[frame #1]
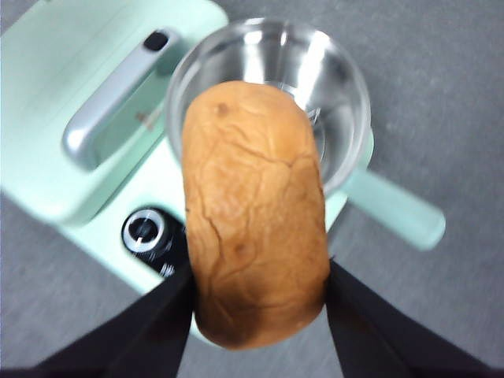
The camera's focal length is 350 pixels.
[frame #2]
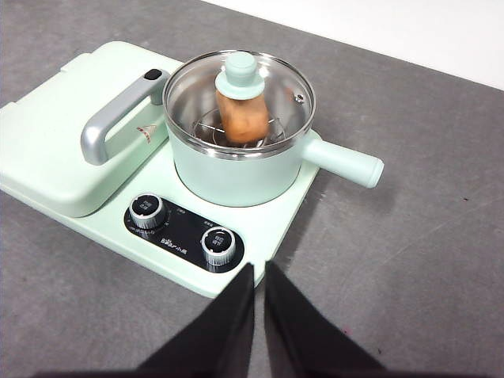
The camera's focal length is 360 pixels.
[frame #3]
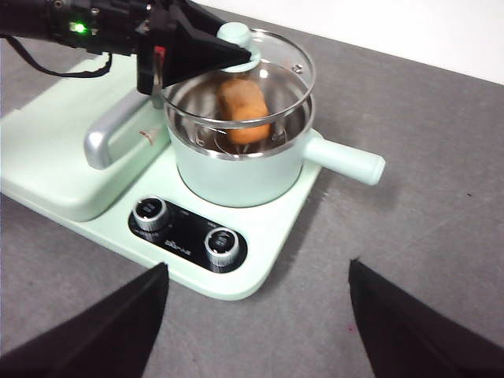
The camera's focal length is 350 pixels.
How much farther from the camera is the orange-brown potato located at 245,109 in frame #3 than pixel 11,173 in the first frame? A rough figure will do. 65 mm.
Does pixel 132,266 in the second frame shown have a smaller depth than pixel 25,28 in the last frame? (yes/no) No.
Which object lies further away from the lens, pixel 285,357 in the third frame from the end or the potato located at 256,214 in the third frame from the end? Pixel 285,357 in the third frame from the end.
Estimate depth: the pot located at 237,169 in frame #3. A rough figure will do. About 339 mm.
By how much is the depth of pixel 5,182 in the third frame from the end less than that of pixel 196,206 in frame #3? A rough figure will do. 93 mm.
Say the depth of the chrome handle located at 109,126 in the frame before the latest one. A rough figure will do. About 365 mm.
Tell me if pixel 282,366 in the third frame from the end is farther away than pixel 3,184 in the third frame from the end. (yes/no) Yes.
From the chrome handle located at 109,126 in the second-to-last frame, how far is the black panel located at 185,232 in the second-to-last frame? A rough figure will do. About 132 mm.
